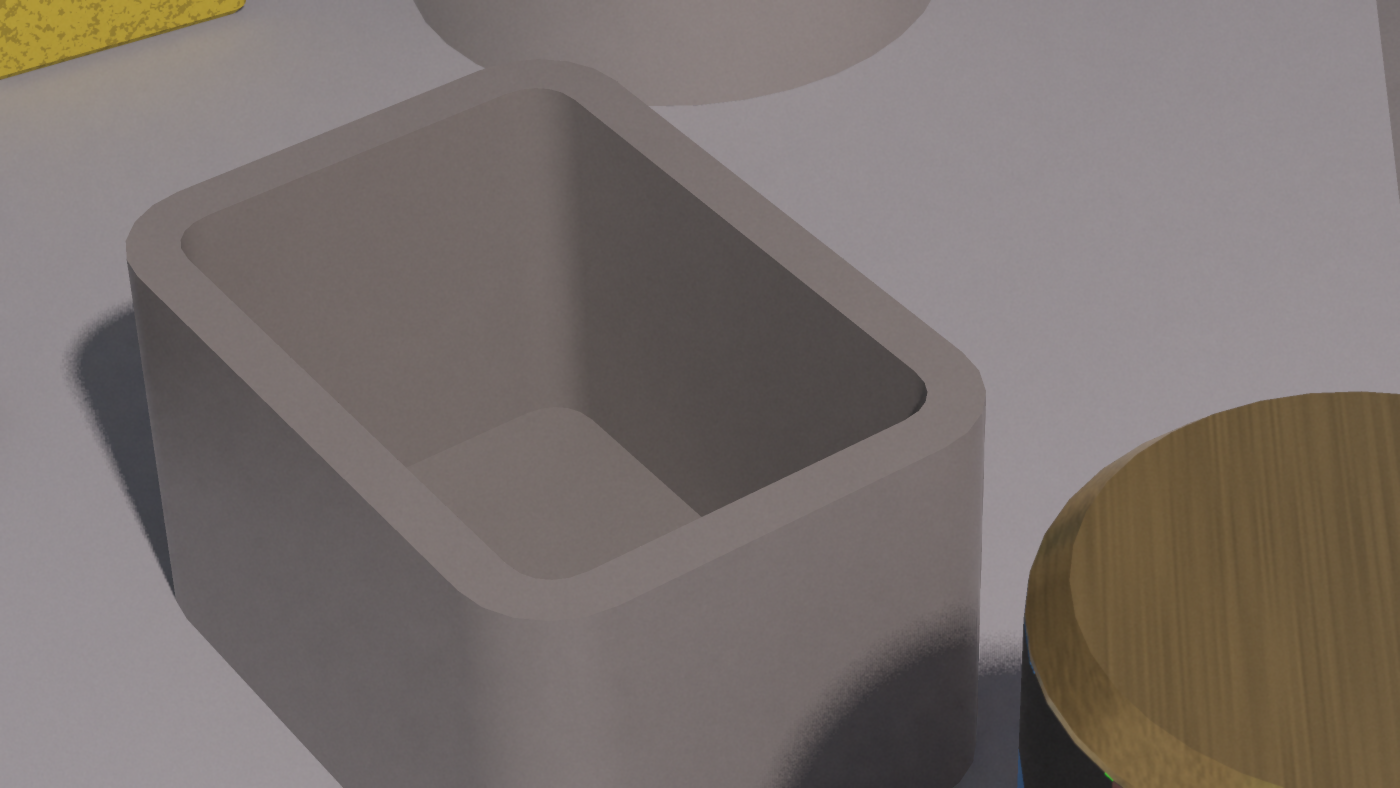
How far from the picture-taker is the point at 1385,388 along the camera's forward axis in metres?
0.57

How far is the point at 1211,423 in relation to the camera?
37.5cm

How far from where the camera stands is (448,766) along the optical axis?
0.48 m

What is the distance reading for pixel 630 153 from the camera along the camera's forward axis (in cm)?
52.5

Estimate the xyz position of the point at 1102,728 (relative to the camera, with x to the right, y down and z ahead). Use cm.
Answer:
(3.6, 3.0, 34.5)

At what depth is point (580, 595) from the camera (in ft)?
1.48

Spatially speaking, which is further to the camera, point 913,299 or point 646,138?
point 913,299

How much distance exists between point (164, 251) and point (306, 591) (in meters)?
0.05

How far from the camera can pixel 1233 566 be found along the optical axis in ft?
1.18

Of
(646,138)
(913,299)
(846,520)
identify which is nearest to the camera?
(846,520)

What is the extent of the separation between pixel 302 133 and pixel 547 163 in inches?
3.98

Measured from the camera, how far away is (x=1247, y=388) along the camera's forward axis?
57.5 centimetres

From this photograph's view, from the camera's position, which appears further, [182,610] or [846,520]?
[182,610]

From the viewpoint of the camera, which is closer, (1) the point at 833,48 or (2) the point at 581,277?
(2) the point at 581,277

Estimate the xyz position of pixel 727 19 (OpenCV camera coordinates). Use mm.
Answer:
(4, -61, 628)

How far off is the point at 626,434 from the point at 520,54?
0.10m

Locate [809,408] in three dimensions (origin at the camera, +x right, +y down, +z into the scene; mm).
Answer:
(14, 2, 510)

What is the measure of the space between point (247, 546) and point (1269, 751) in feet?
0.66

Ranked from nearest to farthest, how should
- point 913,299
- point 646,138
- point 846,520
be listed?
1. point 846,520
2. point 646,138
3. point 913,299

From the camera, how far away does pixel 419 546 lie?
45.9 cm

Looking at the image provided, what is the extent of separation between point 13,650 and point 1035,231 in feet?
0.57

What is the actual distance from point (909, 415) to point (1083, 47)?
0.572ft

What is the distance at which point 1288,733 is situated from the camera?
13.40 inches
